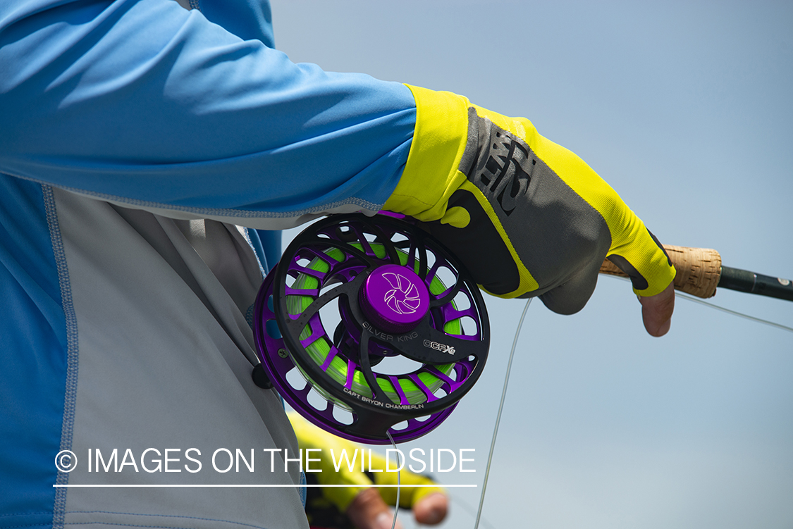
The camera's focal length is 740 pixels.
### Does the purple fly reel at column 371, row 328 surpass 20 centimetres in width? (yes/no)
no

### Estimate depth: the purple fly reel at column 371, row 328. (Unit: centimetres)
30.9 centimetres from the camera.

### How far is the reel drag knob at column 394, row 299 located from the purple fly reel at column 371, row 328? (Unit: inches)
About 0.6 inches.

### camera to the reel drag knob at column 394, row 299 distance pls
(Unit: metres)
Approximately 0.307 metres.

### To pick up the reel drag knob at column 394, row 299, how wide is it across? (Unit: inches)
That'd be about 1.1 inches.

